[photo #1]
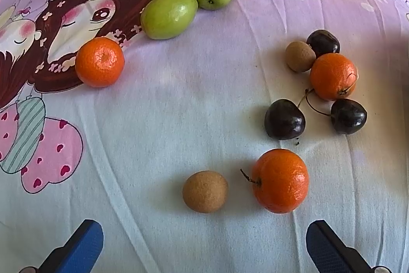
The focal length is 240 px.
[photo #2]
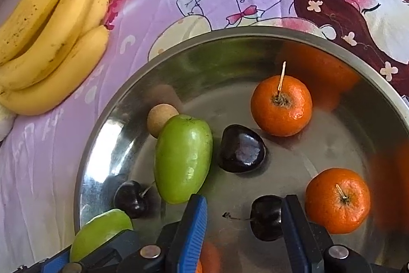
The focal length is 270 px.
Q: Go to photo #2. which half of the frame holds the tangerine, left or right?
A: Right.
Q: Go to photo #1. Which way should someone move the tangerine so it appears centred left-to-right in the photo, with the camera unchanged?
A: Right.
